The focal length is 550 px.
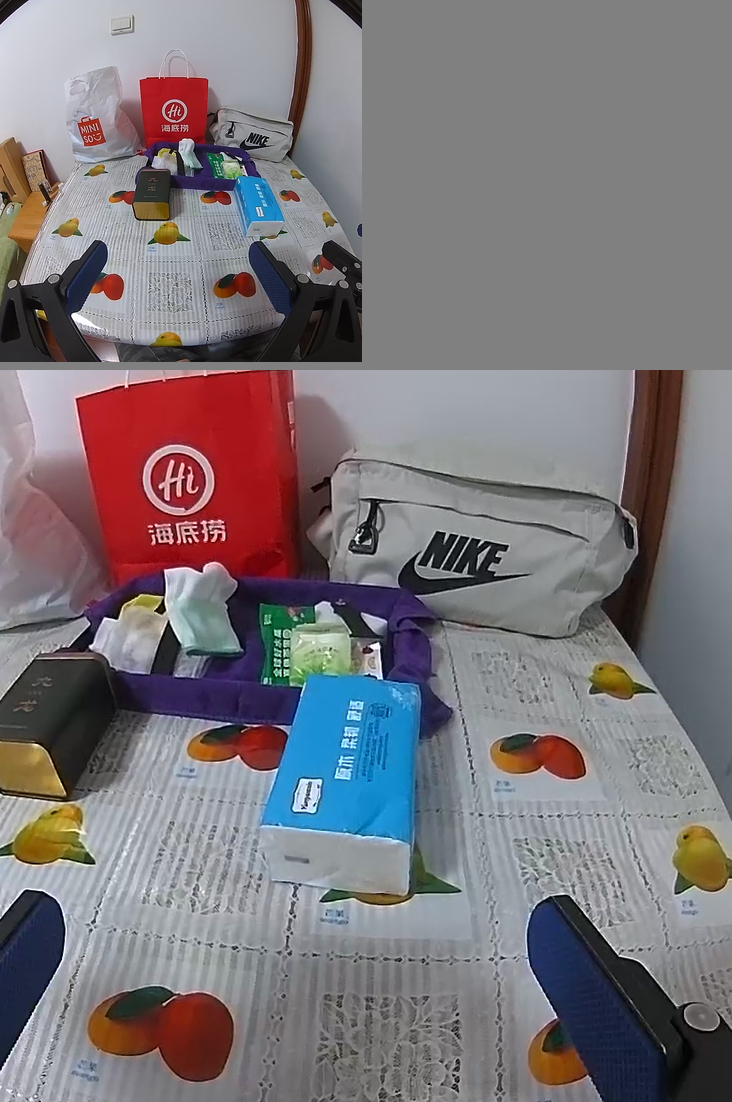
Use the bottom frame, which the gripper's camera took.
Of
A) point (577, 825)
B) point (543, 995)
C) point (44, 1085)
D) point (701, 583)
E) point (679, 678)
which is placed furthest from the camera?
point (679, 678)

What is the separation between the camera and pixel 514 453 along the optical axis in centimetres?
65.6

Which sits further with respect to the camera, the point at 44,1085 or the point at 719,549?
the point at 719,549

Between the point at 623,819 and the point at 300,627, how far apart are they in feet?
1.049

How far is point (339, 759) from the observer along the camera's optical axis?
341mm

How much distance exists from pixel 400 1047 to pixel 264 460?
1.786 ft

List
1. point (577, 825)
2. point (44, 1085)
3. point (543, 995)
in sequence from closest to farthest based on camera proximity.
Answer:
point (44, 1085), point (543, 995), point (577, 825)

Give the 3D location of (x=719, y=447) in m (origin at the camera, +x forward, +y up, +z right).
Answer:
(0.499, 0.348, 0.448)

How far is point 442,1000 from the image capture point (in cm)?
27.8

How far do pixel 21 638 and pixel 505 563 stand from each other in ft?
1.892

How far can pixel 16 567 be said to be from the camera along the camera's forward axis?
0.506m

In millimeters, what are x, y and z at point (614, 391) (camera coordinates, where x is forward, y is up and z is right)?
(595, 473, 363)

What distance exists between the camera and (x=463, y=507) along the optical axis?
552 millimetres

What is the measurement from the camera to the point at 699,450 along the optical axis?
21.29 inches

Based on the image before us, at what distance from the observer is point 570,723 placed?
0.475 meters

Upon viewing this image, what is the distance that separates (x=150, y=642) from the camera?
502 millimetres

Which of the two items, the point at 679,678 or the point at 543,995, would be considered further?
the point at 679,678

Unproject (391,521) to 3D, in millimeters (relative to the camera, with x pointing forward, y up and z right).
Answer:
(568, 235, 32)

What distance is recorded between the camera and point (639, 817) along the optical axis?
0.389m

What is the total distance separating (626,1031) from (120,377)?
0.780 m

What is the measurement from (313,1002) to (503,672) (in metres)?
0.371

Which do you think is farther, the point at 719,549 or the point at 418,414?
the point at 418,414
